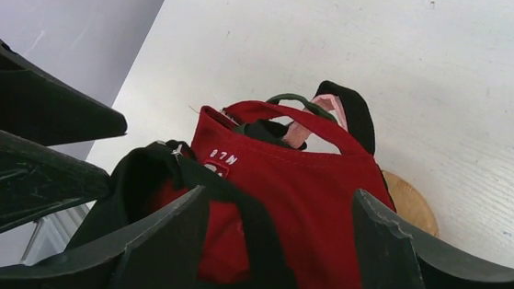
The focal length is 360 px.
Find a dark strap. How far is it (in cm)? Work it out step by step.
Pixel: (360, 124)
Endpoints: (325, 81), (375, 136)
Span in pixels = √((375 - 325)² + (136 - 81)²) = 74 px
True span ≈ 5.1 cm
Depth = focal length · true span / span in pixels = 360 · 5.1 / 74 = 24.8 cm
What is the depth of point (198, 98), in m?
0.582
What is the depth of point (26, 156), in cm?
16.0
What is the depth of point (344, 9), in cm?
46.9
